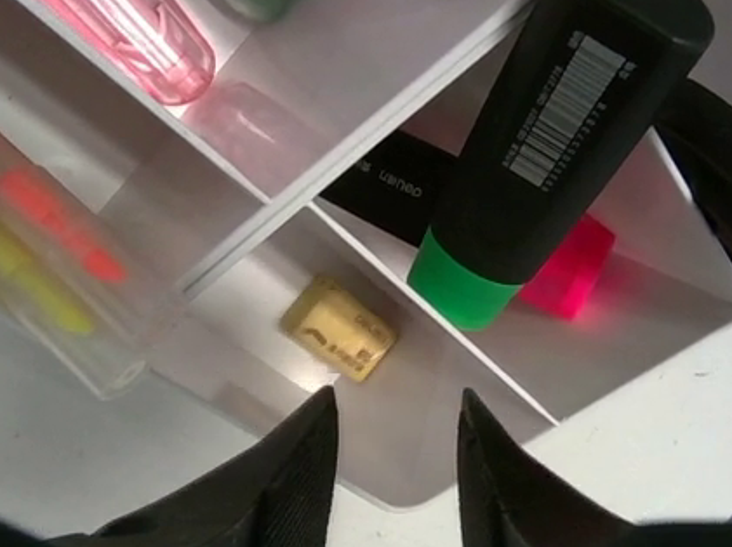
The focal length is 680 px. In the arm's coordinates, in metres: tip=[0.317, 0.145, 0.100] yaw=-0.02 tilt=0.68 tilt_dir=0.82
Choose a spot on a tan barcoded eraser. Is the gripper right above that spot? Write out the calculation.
Tan barcoded eraser: pixel (326, 318)
Going straight down, the gripper lands at: (278, 287)
Gap right in the picture ≈ 0.011 m
Gap up in the picture ≈ -0.009 m
Picture right, in the arm's axes = (cos(yaw), sin(yaw)) = (cos(-0.02), sin(-0.02)) = (1.000, -0.020)
Picture up, in the arm's axes = (-sin(yaw), cos(yaw)) = (0.020, 1.000)
Move = gap right × picture right + gap up × picture up = 0.011 × (1.000, -0.020) + (-0.009) × (0.020, 1.000) = (0.011, -0.009) m
Target = tip + move = (0.317, 0.145) + (0.011, -0.009) = (0.328, 0.136) m
Length of the move = √(0.011² + (-0.009)²) = 0.014 m
Lined up (within 0.02 m)? 0.014 < 0.02, so yes
